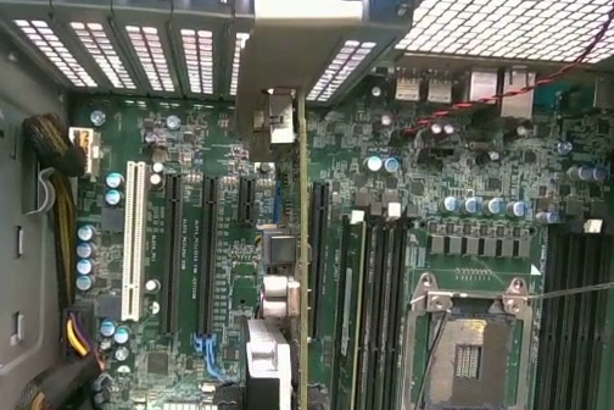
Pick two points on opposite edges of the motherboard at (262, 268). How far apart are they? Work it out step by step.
Actual size ≈ 30.6 cm
Endpoints: (78, 262), (601, 281)
Apparent size = √((601 − 78)² + (281 − 262)²) = 523 px
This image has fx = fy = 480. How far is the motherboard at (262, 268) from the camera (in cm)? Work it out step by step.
Depth = focal length × actual size ÷ apparent size = 480 × 30.6 ÷ 523 = 28.1 cm
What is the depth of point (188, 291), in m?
0.274
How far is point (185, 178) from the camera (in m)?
0.270
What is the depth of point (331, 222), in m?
0.276
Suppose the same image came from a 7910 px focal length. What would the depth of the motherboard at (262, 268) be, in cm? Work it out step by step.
Depth = focal length × actual size ÷ apparent size = 7910 × 30.6 ÷ 523 = 462.8 cm
